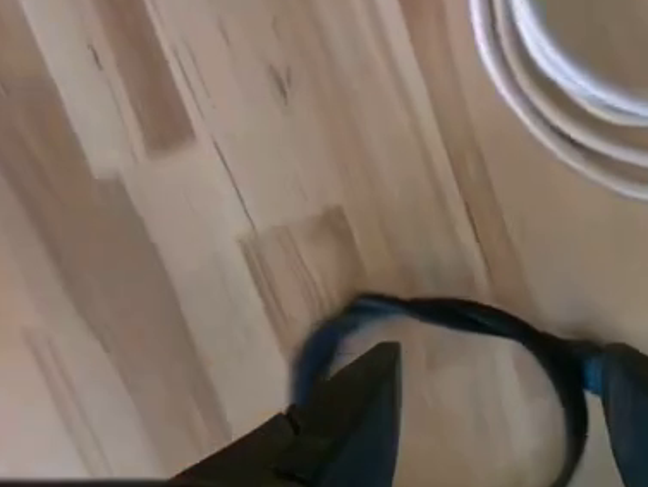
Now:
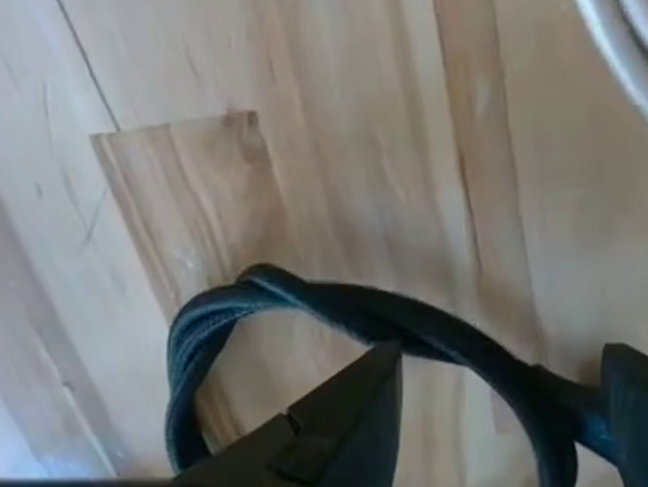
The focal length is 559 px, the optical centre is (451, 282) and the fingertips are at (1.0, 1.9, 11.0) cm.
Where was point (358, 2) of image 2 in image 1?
[397, 135]
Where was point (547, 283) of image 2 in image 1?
[535, 275]
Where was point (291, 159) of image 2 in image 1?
[365, 231]
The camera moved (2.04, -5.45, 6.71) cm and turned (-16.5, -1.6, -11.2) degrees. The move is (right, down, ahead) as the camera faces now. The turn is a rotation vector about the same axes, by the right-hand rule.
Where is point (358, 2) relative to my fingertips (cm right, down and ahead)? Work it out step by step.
In image 1: (397, 135)
Lens distortion: small
Corrected for the turn = (397, 135) rotated by (16.5, 1.6, 11.2) degrees = (457, -63)
Shift in x = 457 - 358 = 99 px
Pixels from centre = 457 - 451 = 6 px
Depth = (focal length · move right - pixels from centre · move ahead) / shift = (559 · 2.04 - 6 · 6.71) / 99 = (1140.36 - 40.26) / 99 = 1100.1 / 99 = 11.1 cm
Right of the camera = (x - centre x) · depth / focal length = (358 - 451) · 11.1 / 559 = -1.8 cm
Down from the camera = (y - centre y) · depth / focal length = (2 - 282) · 11.1 / 559 = -5.6 cm
From the fingertips = (right, down, depth) - fingertips = (-1.8, -5.6, 11.1) - (1.0, 1.9, 11.0) = (-2.8, -7.5, 0.1) cm
Would closing now pinch that exact spot? no
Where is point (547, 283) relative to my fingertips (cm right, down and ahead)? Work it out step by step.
In image 1: (535, 275)
Lens distortion: small
Corrected for the turn = (535, 275) rotated by (16.5, 1.6, 11.2) degrees = (571, 129)
Shift in y = 129 - 283 = -154 px
Pixels from centre = 129 - 282 = -153 px
Depth = (focal length · move down - pixels from centre · move ahead) / shift = (559 · (-5.45) - (-153) · 6.71) / (-154) = (-3046.55 - (-1026.63)) / (-154) = -2019.92 / (-154) = 13.1 cm
Right of the camera = (x - centre x) · depth / focal length = (547 - 451) · 13.1 / 559 = 2.2 cm
Down from the camera = (y - centre y) · depth / focal length = (283 - 282) · 13.1 / 559 = 0.0 cm
From the fingertips = (right, down, depth) - fingertips = (2.2, 0.0, 13.1) - (1.0, 1.9, 11.0) = (1.2, -1.9, 2.1) cm
Would closing now pinch that exact spot? no
